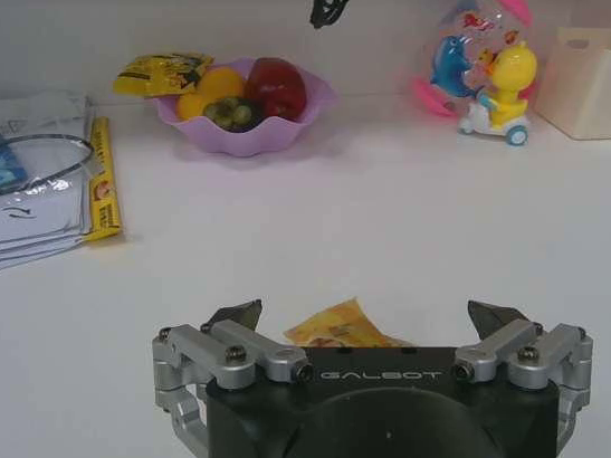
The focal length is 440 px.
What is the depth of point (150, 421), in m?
0.246
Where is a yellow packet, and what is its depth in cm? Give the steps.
Location: (152, 76)
Endpoints: (117, 78), (204, 71)
Size in the image = sqrt((204 - 117)^2 + (78 - 71)^2) = 87 px
Actual size ≈ 9.6 cm
Distance = focal length * actual size / size in the image = 440 * 9.6 / 87 = 48.6 cm
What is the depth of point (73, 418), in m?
0.246
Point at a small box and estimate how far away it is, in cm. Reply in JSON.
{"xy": [599, 82], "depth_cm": 54.8}
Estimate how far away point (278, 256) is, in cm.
36.7
